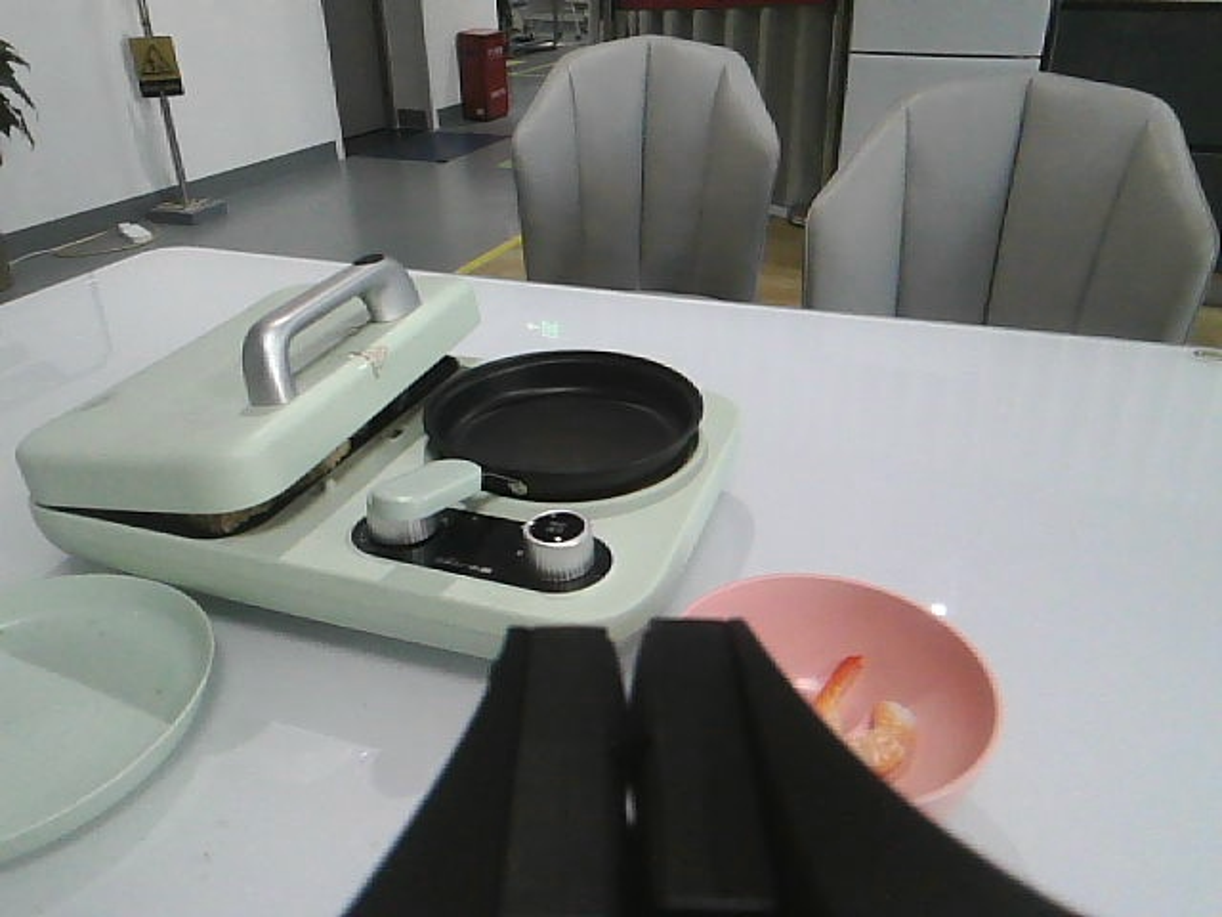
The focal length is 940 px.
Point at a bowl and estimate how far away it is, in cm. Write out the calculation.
Position in the image: (812, 619)
Endpoints: (764, 578), (986, 760)
Size in pixels = √((986 - 764)² + (760 - 578)²) = 287 px
Physical size ≈ 12.0 cm
Depth = focal length · physical size / size in pixels = 940 · 12.0 / 287 = 39.3 cm
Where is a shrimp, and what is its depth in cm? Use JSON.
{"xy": [884, 744], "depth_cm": 39.7}
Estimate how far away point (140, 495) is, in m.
0.47
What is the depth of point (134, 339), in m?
0.88
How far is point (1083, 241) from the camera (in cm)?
119.3
